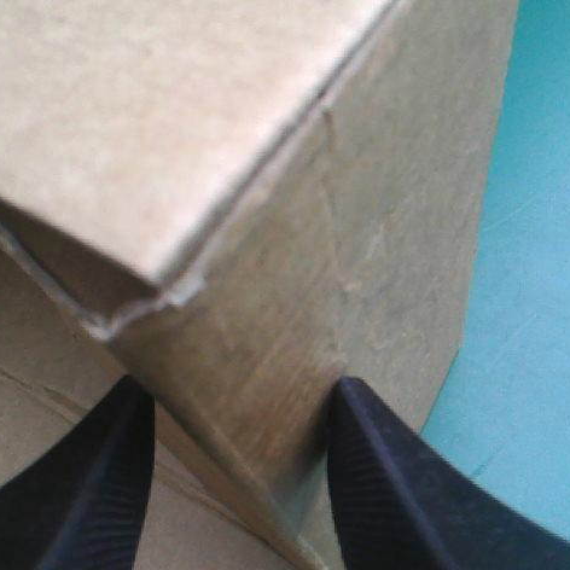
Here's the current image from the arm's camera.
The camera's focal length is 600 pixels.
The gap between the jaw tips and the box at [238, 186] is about 7.2 centimetres.
